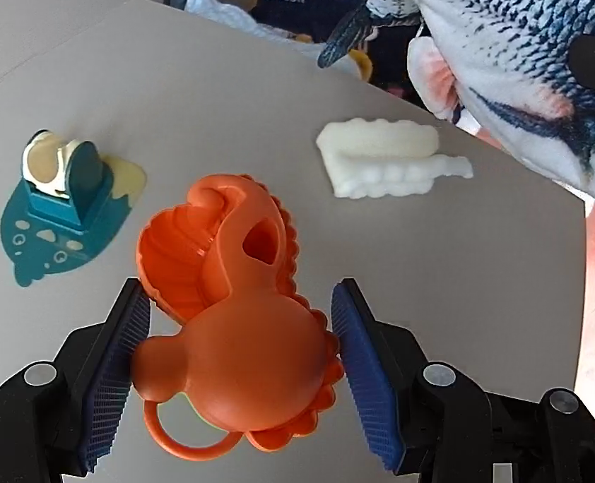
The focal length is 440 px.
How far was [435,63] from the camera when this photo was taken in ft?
0.53

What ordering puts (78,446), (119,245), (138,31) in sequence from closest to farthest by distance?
(78,446) < (119,245) < (138,31)

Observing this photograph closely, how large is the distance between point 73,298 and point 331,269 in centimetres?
14.4

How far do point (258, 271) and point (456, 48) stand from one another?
0.11 m

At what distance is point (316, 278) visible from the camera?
24.6 cm

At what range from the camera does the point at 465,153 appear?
0.33m

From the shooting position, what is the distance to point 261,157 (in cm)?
28.8

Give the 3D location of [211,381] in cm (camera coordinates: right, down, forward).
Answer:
(-1.8, 3.1, 9.1)

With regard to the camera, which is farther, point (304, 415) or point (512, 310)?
point (512, 310)

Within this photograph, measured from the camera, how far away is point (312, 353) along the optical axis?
0.10 m

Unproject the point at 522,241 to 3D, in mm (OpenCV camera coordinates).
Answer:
(167, 4, 293)

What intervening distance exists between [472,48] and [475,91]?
1.6 centimetres

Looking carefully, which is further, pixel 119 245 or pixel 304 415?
pixel 119 245

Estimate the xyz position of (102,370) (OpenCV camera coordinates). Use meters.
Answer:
(-0.038, 0.027, 0.078)

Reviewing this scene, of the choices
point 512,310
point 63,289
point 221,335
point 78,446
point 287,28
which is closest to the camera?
point 78,446

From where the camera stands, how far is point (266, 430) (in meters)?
0.10

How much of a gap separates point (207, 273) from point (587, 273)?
0.86 m

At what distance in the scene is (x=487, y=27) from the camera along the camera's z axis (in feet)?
0.44

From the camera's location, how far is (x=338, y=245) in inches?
10.28

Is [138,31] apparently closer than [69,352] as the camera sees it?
No

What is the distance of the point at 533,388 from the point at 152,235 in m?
0.24

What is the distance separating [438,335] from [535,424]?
17.1 centimetres

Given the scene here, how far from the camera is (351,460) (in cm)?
19.3
